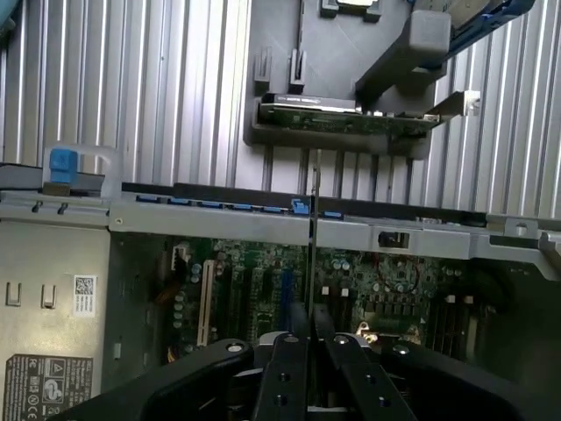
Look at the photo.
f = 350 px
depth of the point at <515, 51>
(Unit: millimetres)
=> 393 millimeters.
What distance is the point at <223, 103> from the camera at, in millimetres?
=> 369 millimeters.
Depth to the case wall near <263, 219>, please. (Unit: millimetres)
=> 209 millimeters.
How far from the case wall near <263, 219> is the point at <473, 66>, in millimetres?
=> 341 millimeters.
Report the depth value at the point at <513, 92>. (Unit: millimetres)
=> 395 millimeters.
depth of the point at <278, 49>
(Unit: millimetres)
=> 364 millimeters.
